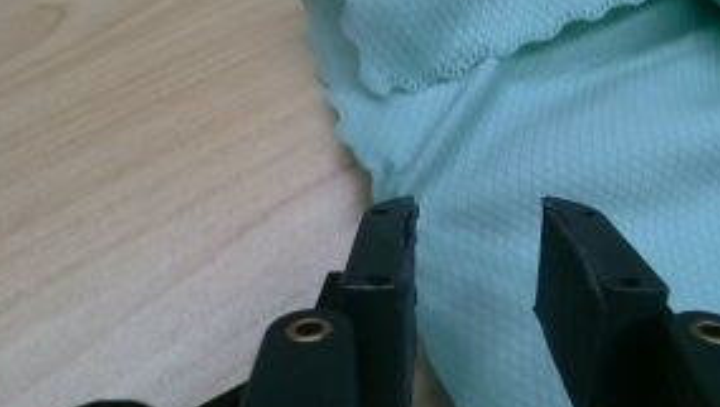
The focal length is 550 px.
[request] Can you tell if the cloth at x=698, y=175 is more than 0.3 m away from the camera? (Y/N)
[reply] N
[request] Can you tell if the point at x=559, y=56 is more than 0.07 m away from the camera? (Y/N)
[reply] Y
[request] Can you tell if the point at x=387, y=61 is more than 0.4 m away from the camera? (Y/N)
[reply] N
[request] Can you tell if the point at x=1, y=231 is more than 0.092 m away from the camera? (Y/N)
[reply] Y
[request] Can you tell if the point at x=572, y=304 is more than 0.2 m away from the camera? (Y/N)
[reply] N
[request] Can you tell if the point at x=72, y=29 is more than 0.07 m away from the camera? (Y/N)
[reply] Y
